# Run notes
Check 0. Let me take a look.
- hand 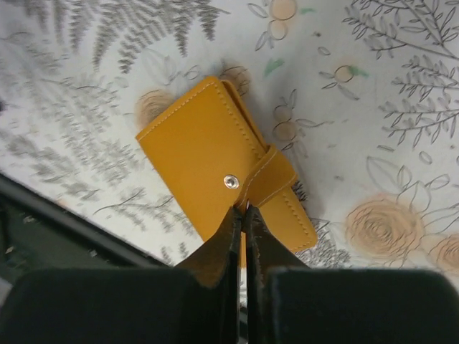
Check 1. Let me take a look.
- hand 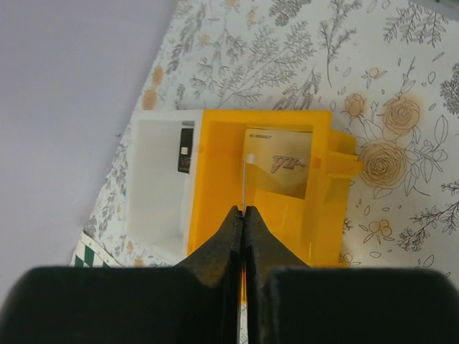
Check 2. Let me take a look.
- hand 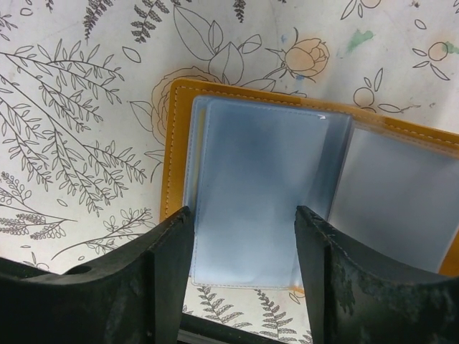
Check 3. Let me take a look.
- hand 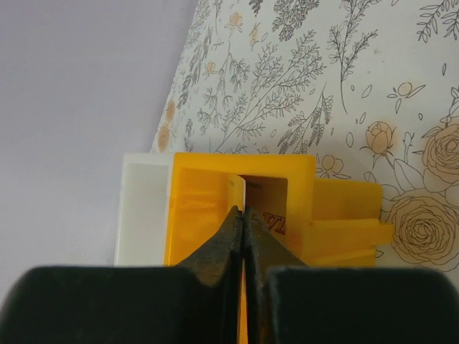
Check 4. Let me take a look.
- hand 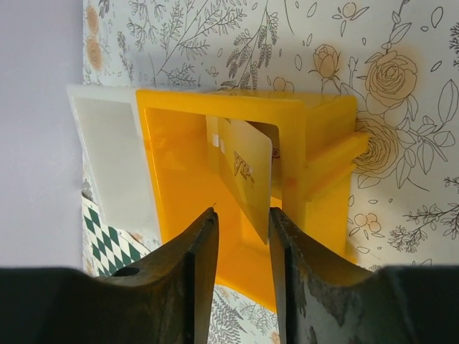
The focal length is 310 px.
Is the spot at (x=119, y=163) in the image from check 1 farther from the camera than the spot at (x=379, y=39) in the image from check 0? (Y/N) Y
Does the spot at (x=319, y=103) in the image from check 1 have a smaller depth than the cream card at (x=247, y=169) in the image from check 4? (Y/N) N
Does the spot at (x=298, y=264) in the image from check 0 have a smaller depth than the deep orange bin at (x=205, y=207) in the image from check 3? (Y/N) Y
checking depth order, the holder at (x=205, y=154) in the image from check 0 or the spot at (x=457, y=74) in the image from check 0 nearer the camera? spot at (x=457, y=74) in the image from check 0
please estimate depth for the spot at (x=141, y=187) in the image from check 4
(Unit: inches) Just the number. 13.5
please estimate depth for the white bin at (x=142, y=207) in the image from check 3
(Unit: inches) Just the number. 12.4
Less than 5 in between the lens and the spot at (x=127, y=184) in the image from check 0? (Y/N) N
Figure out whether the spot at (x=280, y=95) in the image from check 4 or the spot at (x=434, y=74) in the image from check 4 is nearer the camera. spot at (x=434, y=74) in the image from check 4
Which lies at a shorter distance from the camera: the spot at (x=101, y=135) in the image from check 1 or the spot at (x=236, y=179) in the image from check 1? spot at (x=236, y=179) in the image from check 1
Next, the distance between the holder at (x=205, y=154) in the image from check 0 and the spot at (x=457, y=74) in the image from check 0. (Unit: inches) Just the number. 4.9
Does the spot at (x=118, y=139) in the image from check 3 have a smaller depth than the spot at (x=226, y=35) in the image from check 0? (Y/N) N
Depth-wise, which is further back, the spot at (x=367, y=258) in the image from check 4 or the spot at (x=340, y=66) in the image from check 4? spot at (x=367, y=258) in the image from check 4
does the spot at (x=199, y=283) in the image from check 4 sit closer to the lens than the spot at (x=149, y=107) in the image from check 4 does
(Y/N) Y
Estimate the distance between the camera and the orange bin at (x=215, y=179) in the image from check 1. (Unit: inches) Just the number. 11.1
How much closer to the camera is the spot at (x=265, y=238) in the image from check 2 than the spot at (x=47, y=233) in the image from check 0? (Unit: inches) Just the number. 5.7
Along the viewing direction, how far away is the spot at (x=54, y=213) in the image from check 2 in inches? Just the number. 6.5
